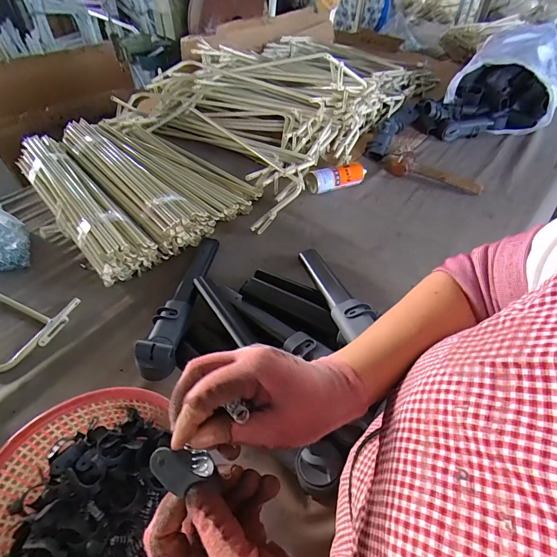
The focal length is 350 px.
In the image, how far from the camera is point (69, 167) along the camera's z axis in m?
1.009

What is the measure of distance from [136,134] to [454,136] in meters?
1.133

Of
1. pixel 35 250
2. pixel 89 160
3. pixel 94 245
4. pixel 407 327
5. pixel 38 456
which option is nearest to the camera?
pixel 407 327

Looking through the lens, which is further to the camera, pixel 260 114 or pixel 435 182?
pixel 260 114

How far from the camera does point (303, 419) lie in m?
0.253

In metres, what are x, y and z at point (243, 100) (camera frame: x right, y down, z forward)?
(-0.131, -0.671, 1.332)

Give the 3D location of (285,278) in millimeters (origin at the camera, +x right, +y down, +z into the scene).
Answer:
(15, 1, 785)

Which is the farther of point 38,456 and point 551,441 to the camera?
point 38,456

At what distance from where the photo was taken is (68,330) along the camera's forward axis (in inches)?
29.30

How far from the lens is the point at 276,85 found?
1353 mm

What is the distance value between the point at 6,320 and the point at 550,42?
2012mm

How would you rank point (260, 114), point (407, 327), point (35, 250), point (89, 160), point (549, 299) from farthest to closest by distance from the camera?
point (260, 114) → point (89, 160) → point (35, 250) → point (407, 327) → point (549, 299)

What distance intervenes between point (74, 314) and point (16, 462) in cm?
32.7

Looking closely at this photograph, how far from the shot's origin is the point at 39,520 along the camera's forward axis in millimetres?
478

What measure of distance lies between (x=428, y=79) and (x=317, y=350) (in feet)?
5.490

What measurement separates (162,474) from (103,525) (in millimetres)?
366

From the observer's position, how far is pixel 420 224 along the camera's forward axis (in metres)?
0.977

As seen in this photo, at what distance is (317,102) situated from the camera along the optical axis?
117.4 centimetres

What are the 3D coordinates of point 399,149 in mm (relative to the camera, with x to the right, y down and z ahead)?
(417, -446, 1219)

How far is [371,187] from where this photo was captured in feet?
3.493

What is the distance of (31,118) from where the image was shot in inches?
70.90

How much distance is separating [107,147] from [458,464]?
1.208 m
